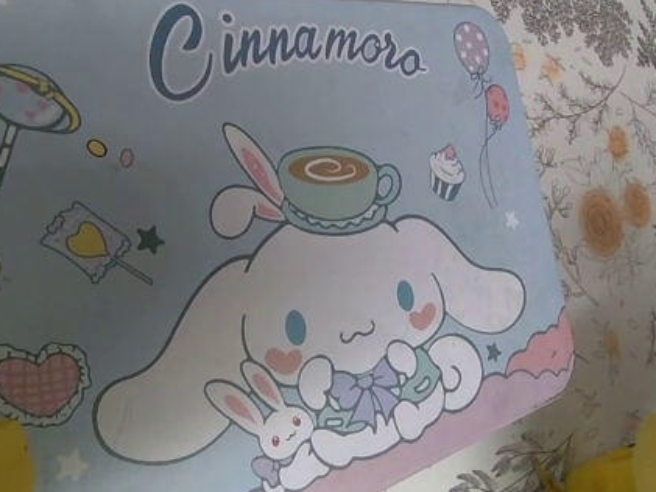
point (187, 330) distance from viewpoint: 13 cm
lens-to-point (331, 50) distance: 16 cm
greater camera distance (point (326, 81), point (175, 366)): point (326, 81)
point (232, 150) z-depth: 14 cm
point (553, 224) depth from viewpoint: 32 cm
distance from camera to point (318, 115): 15 cm
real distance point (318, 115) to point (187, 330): 6 cm
